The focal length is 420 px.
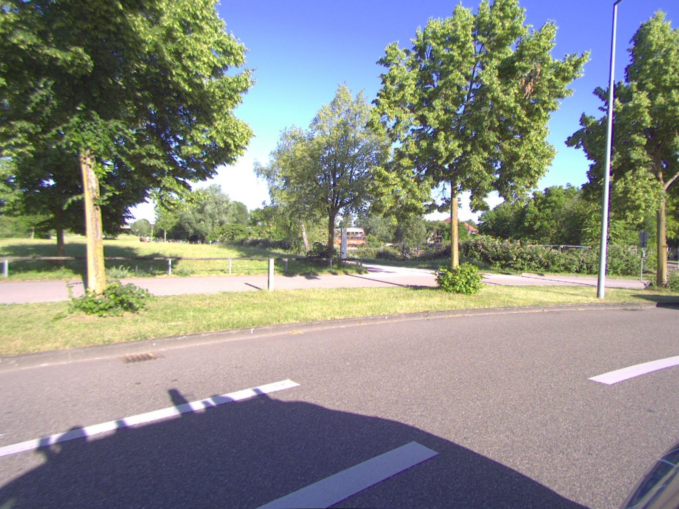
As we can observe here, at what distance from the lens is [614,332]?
7.99 meters

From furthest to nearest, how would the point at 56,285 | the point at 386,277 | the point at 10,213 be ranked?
the point at 386,277 → the point at 10,213 → the point at 56,285

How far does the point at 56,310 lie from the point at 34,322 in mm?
945

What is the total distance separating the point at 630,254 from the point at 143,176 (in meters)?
31.3

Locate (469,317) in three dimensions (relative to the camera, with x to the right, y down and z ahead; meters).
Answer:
(2.82, 1.33, 9.25)

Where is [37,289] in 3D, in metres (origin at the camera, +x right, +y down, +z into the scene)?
(-7.57, 0.85, 10.43)

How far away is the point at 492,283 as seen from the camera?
16.4 meters

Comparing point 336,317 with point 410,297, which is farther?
point 410,297

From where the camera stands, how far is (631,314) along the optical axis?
10.6 m

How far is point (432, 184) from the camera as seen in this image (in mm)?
12814

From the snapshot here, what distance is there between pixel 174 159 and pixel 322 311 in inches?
200

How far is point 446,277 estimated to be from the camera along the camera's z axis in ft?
43.2

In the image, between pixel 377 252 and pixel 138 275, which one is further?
pixel 377 252

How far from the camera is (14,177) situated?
13068 mm

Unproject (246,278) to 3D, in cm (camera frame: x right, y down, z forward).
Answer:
(-326, 83, 1479)

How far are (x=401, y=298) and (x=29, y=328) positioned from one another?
8.40m

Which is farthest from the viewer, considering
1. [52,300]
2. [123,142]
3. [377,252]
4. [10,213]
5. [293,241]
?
[293,241]

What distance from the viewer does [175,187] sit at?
32.3 feet

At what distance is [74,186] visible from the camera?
52.2ft

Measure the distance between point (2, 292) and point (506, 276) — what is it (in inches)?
746

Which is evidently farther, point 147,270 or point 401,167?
point 147,270

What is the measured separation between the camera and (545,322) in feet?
29.4

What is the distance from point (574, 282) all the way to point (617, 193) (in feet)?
14.7
